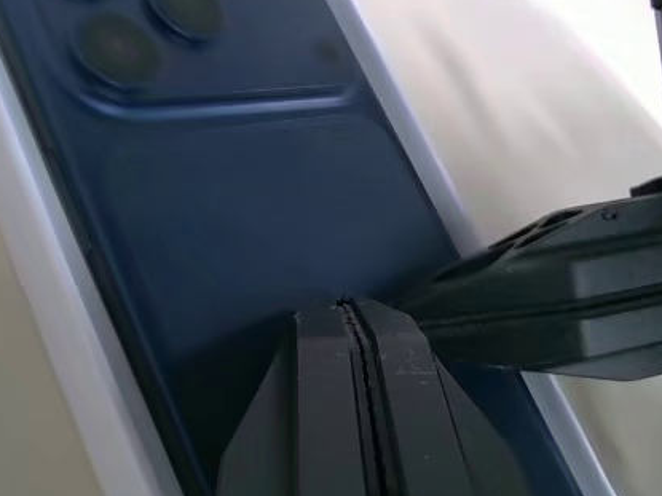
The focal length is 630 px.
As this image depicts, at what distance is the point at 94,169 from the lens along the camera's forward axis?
0.097 metres

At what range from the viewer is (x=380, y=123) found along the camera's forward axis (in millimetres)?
149

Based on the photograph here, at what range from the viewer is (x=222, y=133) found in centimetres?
11.7

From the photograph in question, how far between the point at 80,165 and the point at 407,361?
0.059 metres

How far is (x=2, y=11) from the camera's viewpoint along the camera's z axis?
0.101 meters

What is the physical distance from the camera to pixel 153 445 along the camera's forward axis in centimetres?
8.3

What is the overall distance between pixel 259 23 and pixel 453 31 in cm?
10.8

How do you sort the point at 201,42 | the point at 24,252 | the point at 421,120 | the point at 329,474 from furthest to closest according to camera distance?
the point at 421,120, the point at 201,42, the point at 24,252, the point at 329,474

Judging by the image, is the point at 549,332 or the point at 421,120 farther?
the point at 421,120

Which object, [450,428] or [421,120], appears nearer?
[450,428]

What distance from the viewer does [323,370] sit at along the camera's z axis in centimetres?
7.6

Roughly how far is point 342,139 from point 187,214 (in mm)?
47

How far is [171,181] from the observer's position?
10.5 centimetres

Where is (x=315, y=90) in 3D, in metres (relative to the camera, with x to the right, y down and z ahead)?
(-0.004, -0.035, 0.140)

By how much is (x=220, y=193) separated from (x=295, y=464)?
0.058m

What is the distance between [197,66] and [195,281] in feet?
0.152

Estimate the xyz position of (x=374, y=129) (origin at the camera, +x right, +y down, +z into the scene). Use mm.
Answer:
(10, -27, 147)

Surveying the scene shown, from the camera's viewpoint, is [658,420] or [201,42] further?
[658,420]

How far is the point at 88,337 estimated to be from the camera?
84 millimetres

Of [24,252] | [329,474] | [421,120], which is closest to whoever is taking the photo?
[329,474]

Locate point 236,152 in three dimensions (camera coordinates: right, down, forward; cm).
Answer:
(-1.8, -1.8, 11.7)

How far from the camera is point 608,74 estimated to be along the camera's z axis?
292mm

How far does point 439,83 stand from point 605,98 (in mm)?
114
